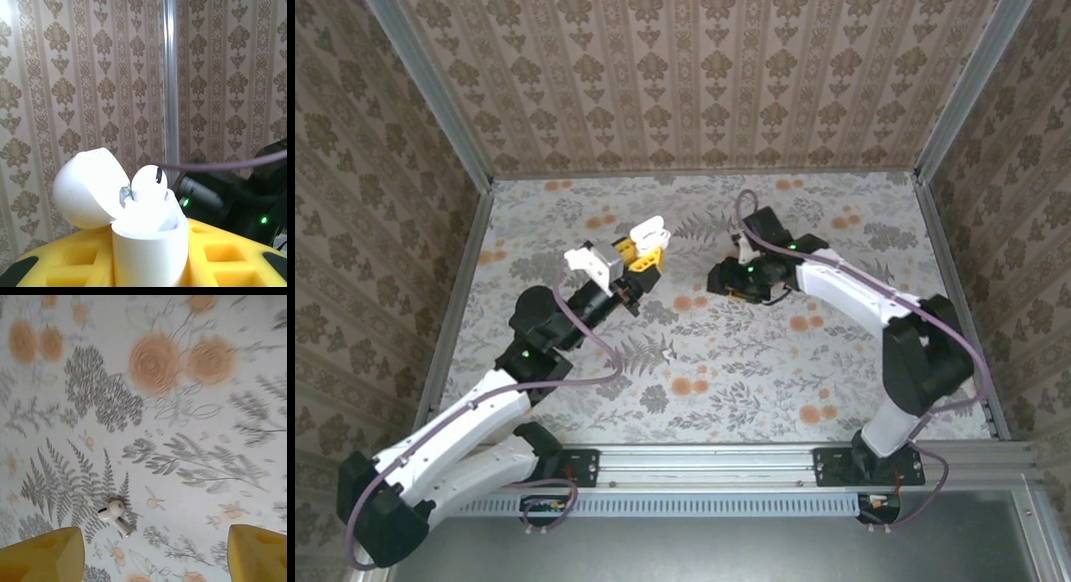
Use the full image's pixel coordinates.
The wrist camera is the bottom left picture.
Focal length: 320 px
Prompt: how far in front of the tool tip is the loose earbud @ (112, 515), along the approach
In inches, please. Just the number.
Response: 5.1

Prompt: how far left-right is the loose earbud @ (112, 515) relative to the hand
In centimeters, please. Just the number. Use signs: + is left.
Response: 3.2

